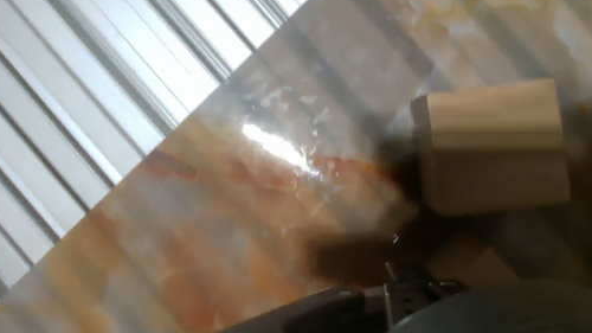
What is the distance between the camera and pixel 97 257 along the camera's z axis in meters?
0.323

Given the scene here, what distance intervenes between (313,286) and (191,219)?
8.2 centimetres

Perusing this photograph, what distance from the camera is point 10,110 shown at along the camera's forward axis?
32.6 centimetres

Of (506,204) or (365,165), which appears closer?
(506,204)

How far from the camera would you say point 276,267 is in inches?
12.47

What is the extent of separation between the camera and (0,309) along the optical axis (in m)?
0.328

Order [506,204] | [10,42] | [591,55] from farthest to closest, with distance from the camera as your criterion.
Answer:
[10,42], [591,55], [506,204]

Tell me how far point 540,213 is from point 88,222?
0.265 m

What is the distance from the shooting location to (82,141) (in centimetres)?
32.3

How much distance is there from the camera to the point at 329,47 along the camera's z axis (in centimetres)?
31.1

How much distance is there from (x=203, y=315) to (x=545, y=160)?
0.679 feet

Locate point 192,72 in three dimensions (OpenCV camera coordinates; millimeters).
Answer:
(-61, -55, 317)

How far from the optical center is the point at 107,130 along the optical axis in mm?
322

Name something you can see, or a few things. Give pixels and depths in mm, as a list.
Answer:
- mat (283, 207): 315 mm

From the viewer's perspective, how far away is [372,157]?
312 millimetres

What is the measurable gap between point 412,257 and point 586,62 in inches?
5.96

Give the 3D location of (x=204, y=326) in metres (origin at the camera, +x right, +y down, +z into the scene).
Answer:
(-0.054, 0.094, 0.320)

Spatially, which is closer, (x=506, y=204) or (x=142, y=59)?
(x=506, y=204)
